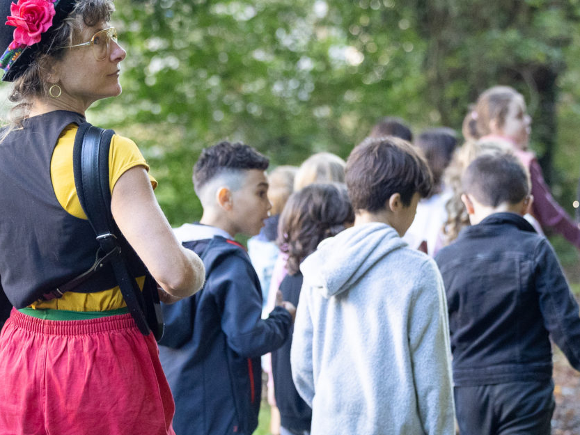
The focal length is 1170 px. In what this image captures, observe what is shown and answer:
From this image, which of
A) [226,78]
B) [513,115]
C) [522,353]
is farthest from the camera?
[226,78]

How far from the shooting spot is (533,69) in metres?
14.1

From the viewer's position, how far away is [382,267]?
3742mm

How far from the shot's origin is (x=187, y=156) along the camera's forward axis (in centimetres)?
1267

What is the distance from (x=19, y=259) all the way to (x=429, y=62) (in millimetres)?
11730

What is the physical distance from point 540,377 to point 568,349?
0.24 metres

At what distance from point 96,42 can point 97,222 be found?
1.58 feet

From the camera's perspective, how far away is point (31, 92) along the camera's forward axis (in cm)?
293

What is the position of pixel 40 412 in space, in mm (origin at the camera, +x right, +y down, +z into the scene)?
(-621, 485, 2881)

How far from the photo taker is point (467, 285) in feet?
14.4

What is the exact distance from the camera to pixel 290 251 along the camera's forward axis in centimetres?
447

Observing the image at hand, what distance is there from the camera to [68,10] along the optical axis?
9.56ft

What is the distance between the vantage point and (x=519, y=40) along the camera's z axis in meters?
13.1

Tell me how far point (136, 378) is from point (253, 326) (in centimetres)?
103

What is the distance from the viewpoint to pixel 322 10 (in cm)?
1414

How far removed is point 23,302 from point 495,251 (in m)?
2.07

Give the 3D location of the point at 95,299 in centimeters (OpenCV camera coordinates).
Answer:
(-49, 20, 290)

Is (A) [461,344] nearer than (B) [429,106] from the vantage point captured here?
Yes

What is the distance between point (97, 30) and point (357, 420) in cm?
151

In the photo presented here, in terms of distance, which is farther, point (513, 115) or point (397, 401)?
point (513, 115)

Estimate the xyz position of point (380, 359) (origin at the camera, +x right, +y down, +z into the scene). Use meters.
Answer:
(0.28, 0.45, 3.70)

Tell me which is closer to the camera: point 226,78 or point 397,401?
point 397,401

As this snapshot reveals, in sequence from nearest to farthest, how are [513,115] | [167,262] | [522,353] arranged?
[167,262]
[522,353]
[513,115]
